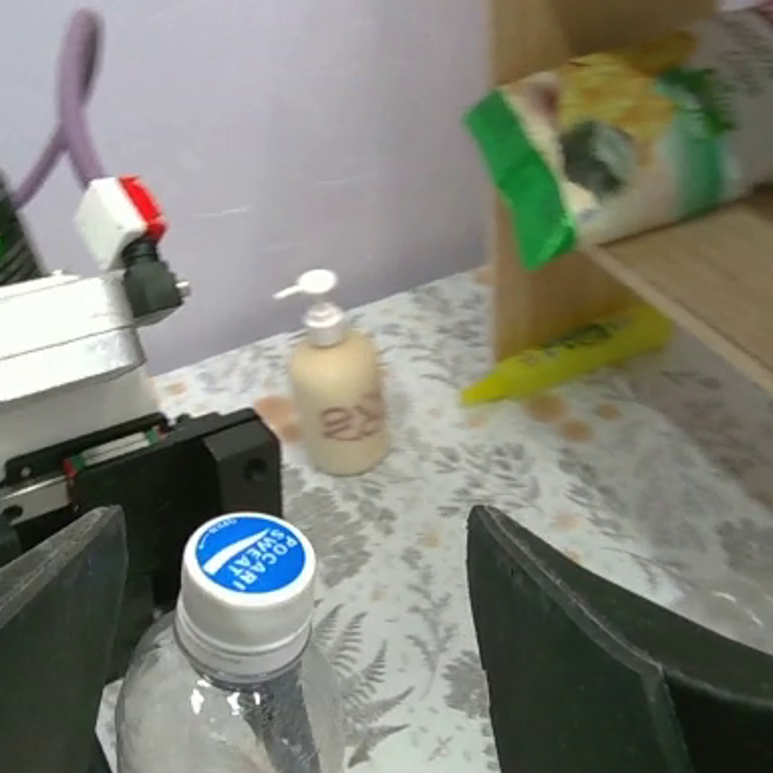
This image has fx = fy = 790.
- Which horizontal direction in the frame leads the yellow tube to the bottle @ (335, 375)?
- left
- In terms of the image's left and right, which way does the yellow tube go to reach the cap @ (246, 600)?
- left
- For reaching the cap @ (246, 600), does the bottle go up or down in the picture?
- down
